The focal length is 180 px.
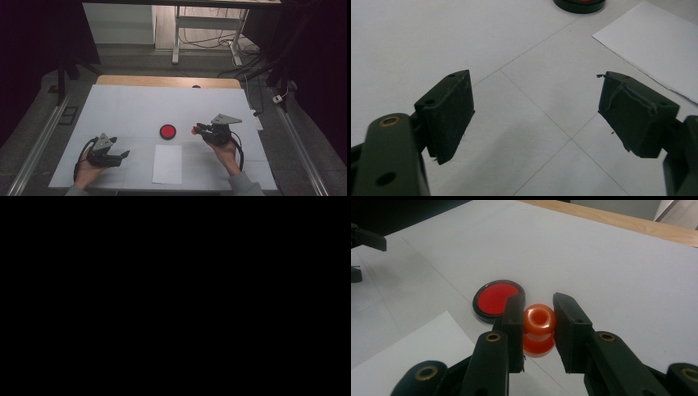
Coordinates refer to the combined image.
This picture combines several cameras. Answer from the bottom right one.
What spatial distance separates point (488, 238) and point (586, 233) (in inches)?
7.69

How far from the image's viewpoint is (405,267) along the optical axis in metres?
0.340

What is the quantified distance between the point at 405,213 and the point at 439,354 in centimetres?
46.9

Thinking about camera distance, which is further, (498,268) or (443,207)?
(443,207)

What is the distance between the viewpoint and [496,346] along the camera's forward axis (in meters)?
0.063

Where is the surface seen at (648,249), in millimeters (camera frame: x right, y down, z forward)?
(197, -76, 291)

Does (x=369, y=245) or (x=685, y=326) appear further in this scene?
(x=369, y=245)

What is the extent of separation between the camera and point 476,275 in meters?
0.298

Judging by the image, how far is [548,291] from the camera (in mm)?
253

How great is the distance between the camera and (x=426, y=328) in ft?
0.766

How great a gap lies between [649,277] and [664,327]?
0.268 ft

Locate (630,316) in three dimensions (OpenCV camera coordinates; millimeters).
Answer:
(122, 21, 212)

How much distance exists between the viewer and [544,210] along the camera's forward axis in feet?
1.439

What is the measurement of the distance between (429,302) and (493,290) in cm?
10.0

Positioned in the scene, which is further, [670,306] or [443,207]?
[443,207]

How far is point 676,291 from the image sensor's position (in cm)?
22.8

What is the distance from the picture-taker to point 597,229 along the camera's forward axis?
35.3cm
